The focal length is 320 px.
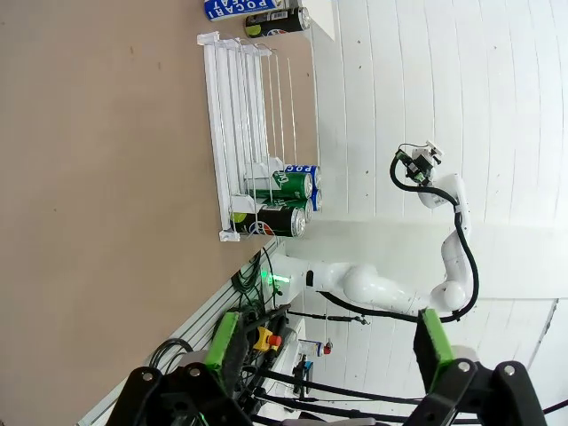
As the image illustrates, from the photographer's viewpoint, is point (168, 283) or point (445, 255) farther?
point (445, 255)

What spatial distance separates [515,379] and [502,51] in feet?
7.16

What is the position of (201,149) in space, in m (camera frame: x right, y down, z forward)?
(-0.137, -0.113, 0.525)

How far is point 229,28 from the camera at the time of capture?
0.57 meters

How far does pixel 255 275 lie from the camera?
41.70 inches

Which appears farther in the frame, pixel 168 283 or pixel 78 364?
pixel 168 283

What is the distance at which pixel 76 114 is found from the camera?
0.29 m

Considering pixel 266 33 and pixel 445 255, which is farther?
pixel 445 255

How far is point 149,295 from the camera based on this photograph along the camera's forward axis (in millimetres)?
428

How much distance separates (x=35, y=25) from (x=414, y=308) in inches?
44.38

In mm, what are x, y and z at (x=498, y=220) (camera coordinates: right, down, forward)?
(1406, 28, 1762)

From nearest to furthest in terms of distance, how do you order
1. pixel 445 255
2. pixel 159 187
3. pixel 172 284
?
pixel 159 187 < pixel 172 284 < pixel 445 255

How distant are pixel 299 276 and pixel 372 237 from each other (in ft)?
3.66

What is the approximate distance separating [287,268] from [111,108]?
89.8 cm

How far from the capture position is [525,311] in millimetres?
1842

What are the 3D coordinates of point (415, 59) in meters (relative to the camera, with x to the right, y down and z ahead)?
(0.831, -0.976, 1.713)

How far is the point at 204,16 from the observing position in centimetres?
48.8

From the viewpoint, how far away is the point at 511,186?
1670 millimetres

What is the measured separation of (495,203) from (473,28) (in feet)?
3.68

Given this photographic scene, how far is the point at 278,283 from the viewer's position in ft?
3.71

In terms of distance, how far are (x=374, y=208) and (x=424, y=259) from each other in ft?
1.59

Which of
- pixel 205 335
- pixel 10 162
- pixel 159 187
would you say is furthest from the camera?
pixel 205 335

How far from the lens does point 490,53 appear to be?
4.934 ft
